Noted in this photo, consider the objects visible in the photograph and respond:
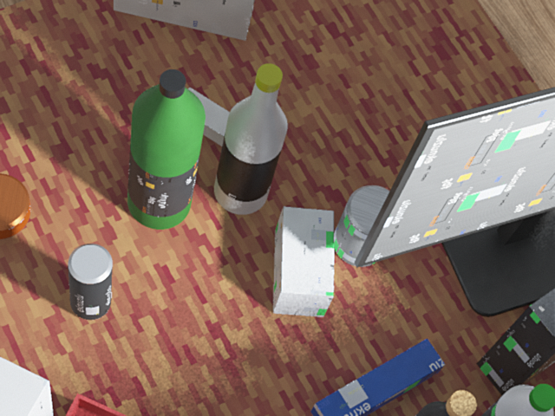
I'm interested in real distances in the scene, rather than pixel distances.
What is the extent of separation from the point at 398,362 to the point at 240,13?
21.81 inches

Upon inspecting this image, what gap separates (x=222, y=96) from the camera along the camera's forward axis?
5.544 feet

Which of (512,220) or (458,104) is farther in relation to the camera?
(458,104)

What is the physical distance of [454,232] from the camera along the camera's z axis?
1.47 meters

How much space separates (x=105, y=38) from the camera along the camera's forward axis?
1.71 metres

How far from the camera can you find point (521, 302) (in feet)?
5.25

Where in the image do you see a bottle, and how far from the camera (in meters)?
(164, 152), 1.387 meters

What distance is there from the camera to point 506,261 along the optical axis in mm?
1625

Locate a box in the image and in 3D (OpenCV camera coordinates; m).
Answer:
[303,262], at (0.034, 0.070, 1.507)

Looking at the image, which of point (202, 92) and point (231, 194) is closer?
point (231, 194)

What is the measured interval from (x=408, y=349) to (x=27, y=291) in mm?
503

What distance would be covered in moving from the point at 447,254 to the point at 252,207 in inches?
11.02

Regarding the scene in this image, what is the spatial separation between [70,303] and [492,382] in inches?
22.32

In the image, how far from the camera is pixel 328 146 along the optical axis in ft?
5.51

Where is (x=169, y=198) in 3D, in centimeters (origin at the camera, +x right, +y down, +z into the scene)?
(-13.9, -1.3, 149.9)

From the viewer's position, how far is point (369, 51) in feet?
5.78

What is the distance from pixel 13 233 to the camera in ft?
5.05

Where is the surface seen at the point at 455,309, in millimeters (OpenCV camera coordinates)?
(244, 140, 1592)

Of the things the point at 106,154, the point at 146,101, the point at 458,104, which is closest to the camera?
the point at 146,101
